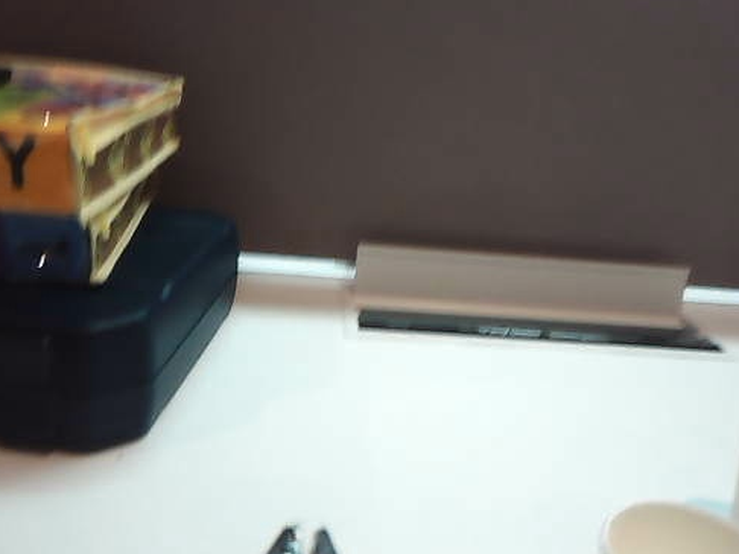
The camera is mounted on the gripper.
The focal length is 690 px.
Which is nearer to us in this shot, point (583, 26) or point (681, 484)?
Point (681, 484)
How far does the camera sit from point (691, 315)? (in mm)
791 millimeters
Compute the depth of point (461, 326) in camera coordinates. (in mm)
696 millimeters
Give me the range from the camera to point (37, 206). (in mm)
415 millimeters
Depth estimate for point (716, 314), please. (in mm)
806 millimeters
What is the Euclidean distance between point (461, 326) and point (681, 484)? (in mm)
268 millimeters
